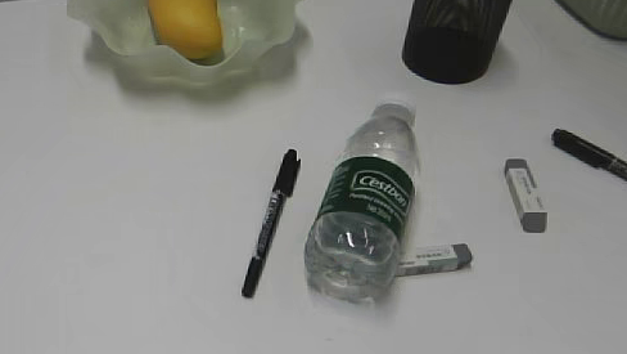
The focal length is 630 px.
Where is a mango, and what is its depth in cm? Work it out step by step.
Position in the image: (184, 9)
Edges: (151, 17), (217, 9)
Apparent size = √((217 - 151)² + (17 - 9)²) = 66 px
Physical size ≈ 6.0 cm
Distance from the camera = focal length × physical size / apparent size = 630 × 6.0 / 66 = 57.3 cm
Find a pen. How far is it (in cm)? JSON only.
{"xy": [270, 220], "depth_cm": 45.1}
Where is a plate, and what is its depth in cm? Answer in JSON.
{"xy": [257, 18], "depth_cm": 61.7}
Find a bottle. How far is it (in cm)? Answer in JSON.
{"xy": [365, 213], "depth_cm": 39.1}
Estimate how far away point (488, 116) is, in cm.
53.4
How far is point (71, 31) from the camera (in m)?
0.62
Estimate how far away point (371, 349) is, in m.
0.40
